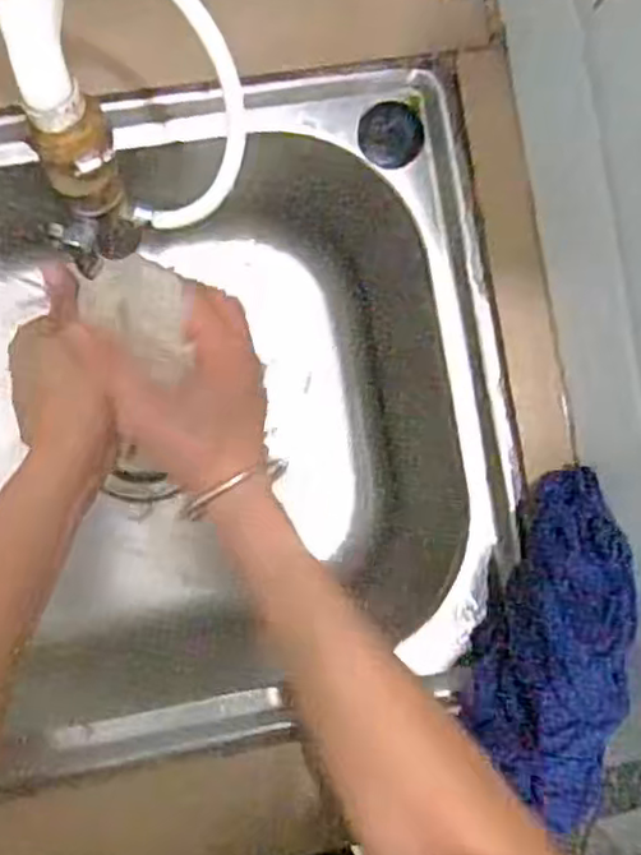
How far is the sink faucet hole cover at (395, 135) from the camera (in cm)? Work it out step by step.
Edge pixels: (389, 100), (389, 170)
Actual size ≈ 4.2 cm
Size in pixels = 170 - 100 = 70 px
Focal length ≈ 830 px
Depth = focal length × actual size / size in pixels = 830 × 4.2 / 70 = 49.8 cm
